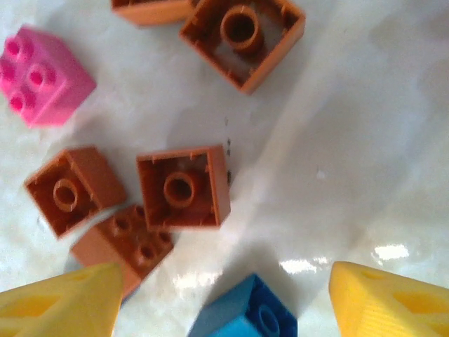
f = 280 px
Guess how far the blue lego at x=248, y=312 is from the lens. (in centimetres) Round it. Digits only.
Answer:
11
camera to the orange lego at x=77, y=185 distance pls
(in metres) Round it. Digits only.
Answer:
0.12
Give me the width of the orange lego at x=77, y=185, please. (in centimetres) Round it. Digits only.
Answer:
4
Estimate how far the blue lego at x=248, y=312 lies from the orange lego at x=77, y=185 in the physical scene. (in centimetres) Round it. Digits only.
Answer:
9
